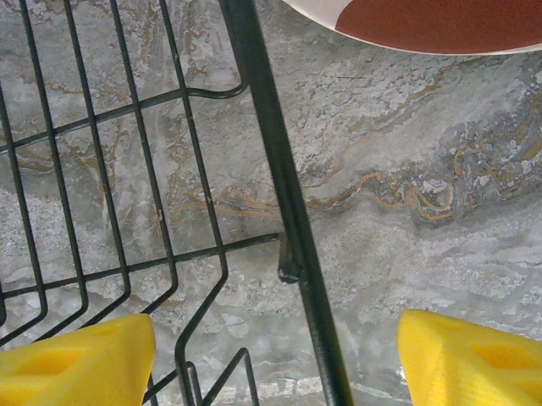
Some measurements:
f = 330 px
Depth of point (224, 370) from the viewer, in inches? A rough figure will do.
7 in.
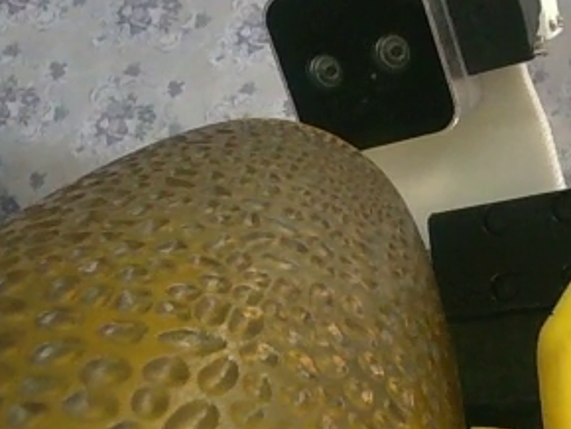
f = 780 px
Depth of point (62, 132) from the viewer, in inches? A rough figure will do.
24 in.
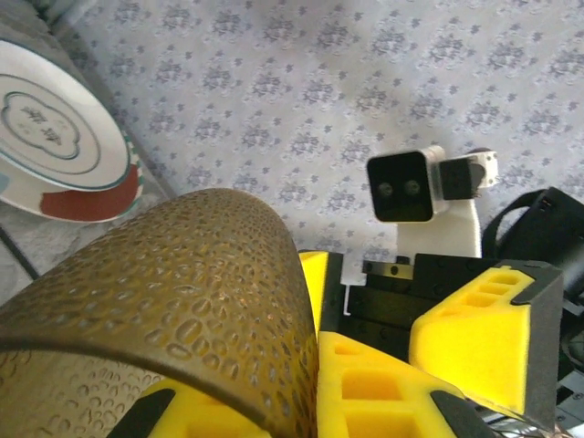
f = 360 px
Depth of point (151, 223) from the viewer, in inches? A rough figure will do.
3 in.
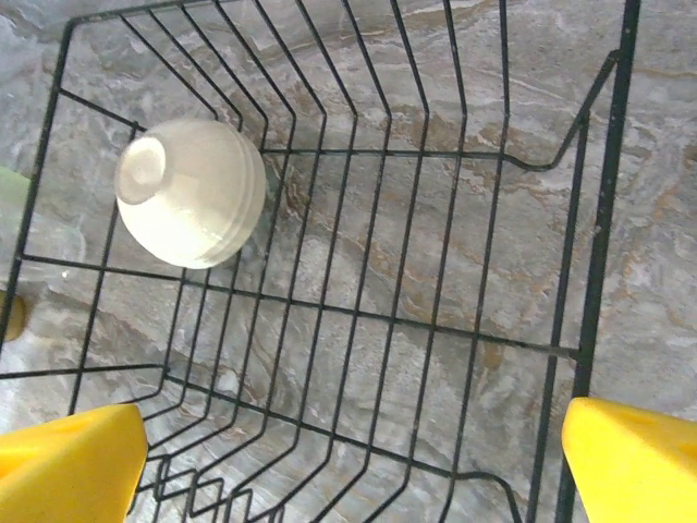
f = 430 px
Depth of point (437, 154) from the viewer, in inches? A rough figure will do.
11 in.
